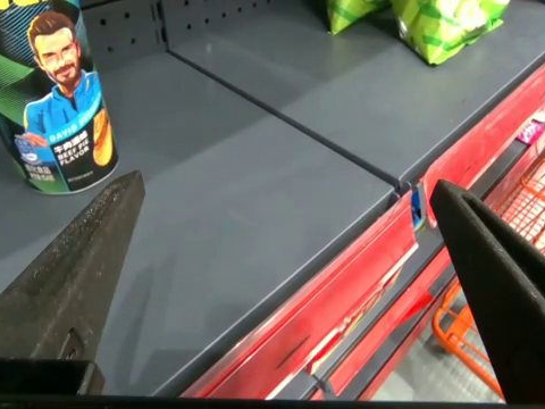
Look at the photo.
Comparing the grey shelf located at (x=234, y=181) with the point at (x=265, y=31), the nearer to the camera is the grey shelf located at (x=234, y=181).
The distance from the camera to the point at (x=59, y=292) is 7.6 centimeters.
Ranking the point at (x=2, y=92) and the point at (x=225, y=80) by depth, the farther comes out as the point at (x=225, y=80).
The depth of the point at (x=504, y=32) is 47.7 centimeters.
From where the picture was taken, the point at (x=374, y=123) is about 32.2 centimeters away.
